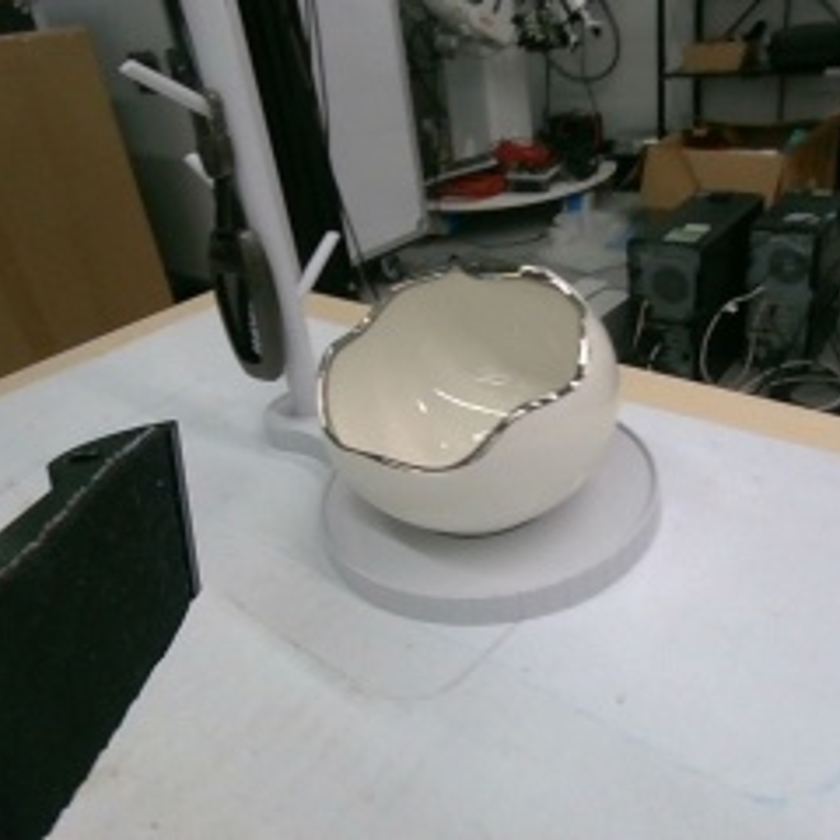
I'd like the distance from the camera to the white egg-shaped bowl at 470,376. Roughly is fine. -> Somewhere near 15 inches.
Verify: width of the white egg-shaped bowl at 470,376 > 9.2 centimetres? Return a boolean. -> true
